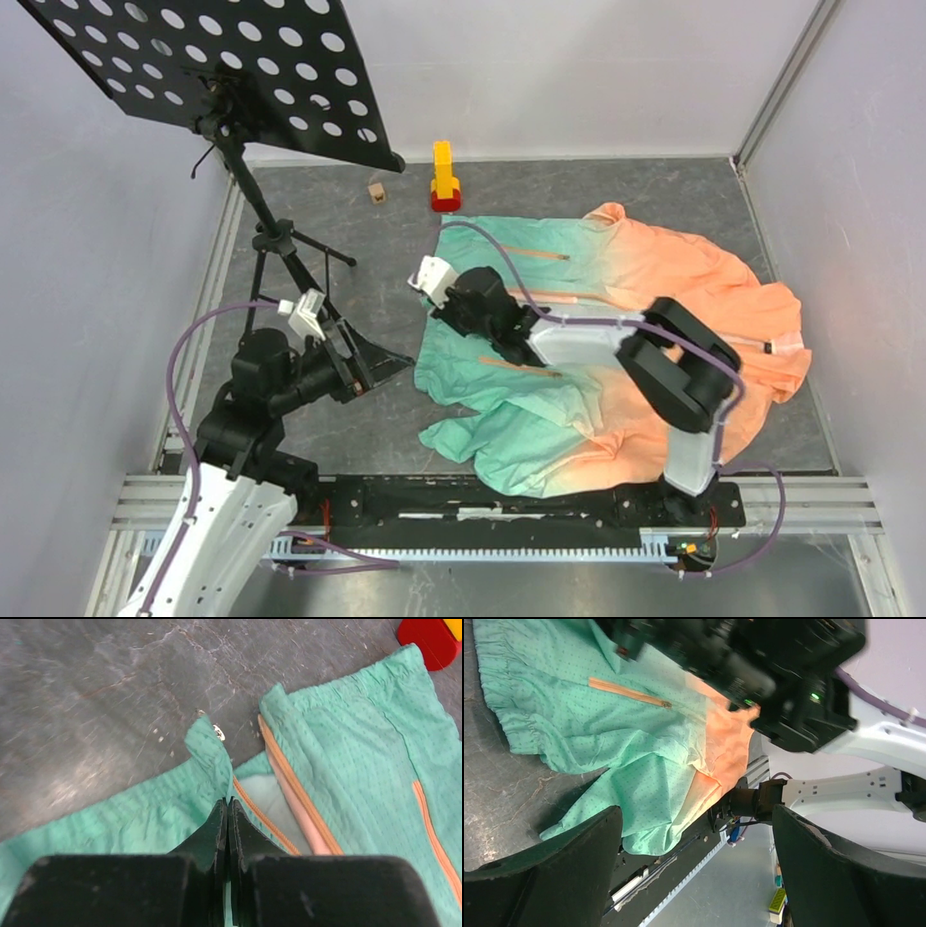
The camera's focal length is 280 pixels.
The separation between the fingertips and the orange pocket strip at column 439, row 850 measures 0.218 metres.
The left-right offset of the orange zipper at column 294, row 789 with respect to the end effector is 0.048 metres right.
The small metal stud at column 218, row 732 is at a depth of 0.219 metres.
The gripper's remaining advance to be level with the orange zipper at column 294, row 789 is 0.038 metres.
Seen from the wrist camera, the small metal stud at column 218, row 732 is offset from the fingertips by 0.009 metres left.
